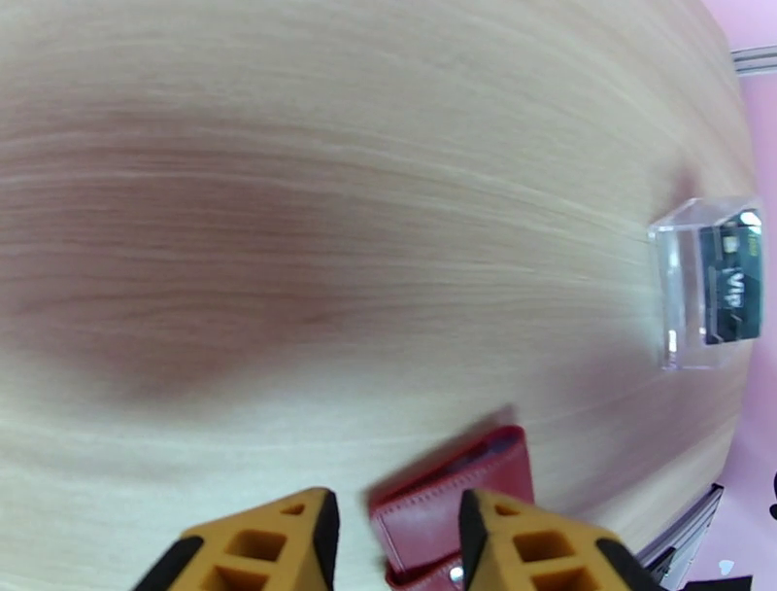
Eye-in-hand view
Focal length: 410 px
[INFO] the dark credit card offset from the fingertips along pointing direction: 13.4 centimetres
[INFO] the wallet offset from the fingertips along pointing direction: 3.4 centimetres
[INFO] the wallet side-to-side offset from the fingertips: Right: 0.6 centimetres
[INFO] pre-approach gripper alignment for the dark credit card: Right: 23.1 centimetres; up: 2.4 centimetres
